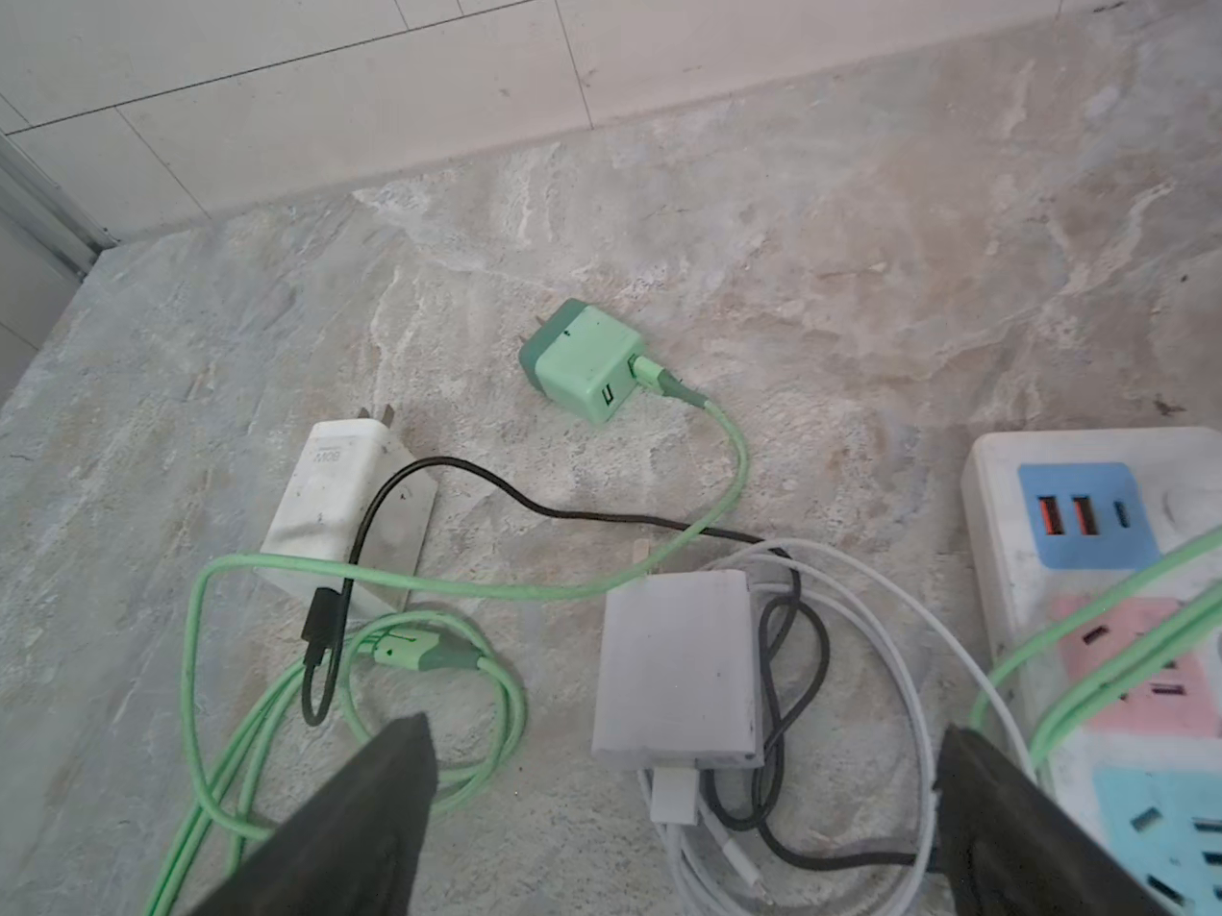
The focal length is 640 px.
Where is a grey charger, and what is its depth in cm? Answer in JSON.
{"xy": [681, 665], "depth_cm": 19.9}
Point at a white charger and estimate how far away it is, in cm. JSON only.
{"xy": [344, 513], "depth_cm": 23.0}
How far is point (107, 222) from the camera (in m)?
0.50
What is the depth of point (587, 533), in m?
0.27
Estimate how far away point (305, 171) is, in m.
0.48
